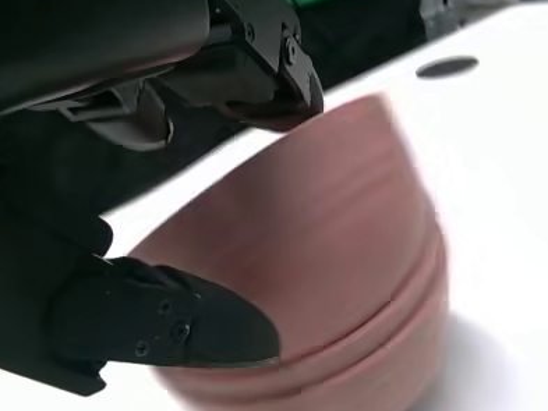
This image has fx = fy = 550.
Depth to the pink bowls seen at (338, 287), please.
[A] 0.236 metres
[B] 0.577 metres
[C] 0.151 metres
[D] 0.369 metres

C

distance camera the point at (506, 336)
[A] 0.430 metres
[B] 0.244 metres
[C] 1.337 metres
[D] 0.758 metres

B

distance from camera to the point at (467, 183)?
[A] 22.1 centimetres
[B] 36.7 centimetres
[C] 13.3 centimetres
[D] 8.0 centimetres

B

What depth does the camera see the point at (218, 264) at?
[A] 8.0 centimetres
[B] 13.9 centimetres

B

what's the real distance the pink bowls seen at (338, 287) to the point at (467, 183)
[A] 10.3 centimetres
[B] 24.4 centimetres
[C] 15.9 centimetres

B

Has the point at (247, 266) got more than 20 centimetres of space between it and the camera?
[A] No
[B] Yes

A

